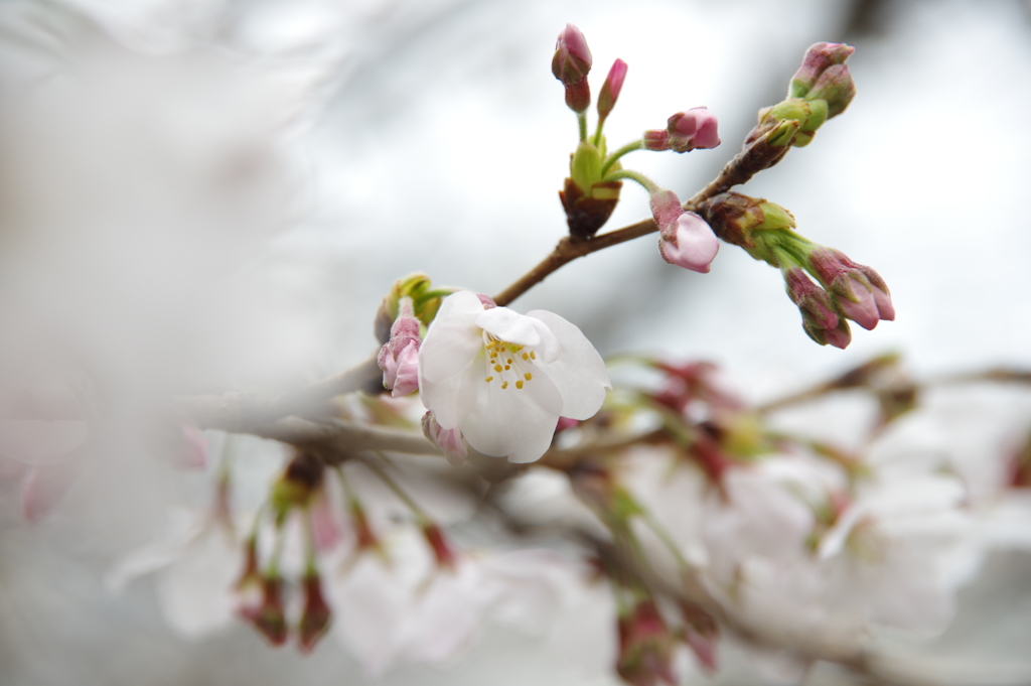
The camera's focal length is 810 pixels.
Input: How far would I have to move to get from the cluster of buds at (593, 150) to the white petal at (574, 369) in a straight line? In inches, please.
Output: 1.4 inches
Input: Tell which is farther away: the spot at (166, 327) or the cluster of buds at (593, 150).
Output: the cluster of buds at (593, 150)
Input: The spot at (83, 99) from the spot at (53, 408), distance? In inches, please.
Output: 1.7 inches
